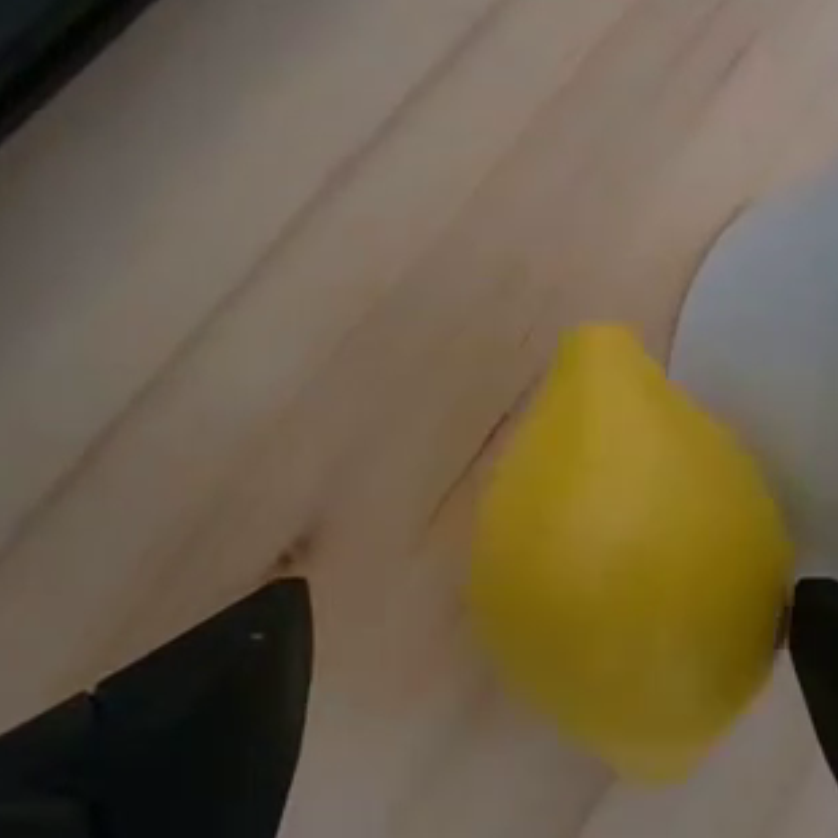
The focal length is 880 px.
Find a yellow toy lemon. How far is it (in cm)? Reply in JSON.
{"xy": [631, 553], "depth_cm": 10.7}
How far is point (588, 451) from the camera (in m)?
0.112
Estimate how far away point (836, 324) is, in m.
0.117
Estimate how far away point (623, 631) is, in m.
0.108
